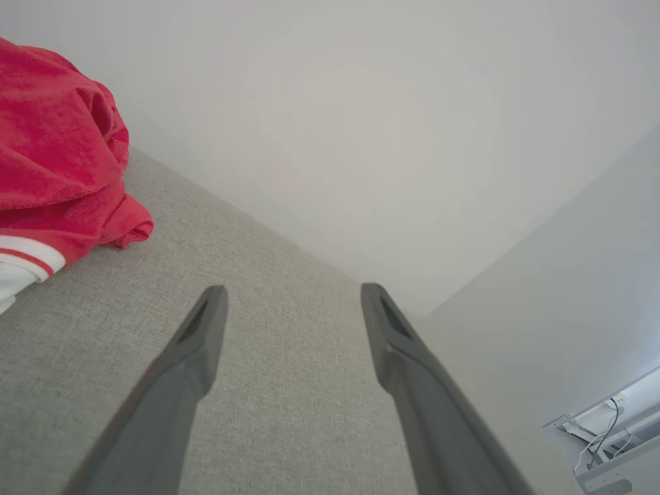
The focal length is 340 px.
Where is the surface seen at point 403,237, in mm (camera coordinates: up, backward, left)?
(21, -705, -147)

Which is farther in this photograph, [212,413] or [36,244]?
[212,413]

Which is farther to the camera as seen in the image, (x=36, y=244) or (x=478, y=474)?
(x=36, y=244)

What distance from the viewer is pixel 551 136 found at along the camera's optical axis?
2.012 feet

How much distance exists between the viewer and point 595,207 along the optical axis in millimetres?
724

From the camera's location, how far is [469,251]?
0.754 m

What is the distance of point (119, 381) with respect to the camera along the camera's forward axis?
167 mm

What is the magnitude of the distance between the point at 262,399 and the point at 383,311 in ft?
0.527

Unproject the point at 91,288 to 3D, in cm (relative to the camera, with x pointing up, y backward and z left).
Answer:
(-2.5, -19.0, 14.3)

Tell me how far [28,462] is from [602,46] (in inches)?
31.34

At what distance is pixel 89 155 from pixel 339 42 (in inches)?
15.94

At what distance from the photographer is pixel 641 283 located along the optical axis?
883 mm

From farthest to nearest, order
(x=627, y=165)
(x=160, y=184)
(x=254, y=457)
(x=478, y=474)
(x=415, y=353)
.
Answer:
(x=627, y=165), (x=160, y=184), (x=254, y=457), (x=415, y=353), (x=478, y=474)

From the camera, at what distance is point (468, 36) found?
0.493 metres

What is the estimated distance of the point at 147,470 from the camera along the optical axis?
0.053 metres

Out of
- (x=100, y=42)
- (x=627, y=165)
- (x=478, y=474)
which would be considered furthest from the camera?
(x=627, y=165)

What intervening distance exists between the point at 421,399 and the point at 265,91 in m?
0.514

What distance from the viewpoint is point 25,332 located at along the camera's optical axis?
151 millimetres

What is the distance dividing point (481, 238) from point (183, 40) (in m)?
0.653

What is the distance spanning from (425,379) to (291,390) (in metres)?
0.185

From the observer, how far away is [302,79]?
0.491m

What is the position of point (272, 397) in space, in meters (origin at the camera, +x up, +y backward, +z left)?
(-0.099, -0.222, 0.038)

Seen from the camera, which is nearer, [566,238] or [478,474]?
[478,474]
